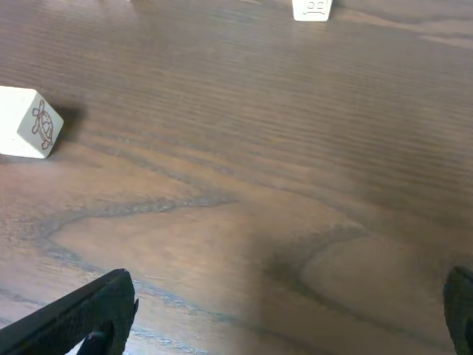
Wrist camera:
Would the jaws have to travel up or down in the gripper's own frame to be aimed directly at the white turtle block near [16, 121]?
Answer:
Up
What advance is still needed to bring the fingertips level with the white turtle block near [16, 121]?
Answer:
0.099 meters
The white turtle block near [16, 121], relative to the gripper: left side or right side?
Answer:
Left
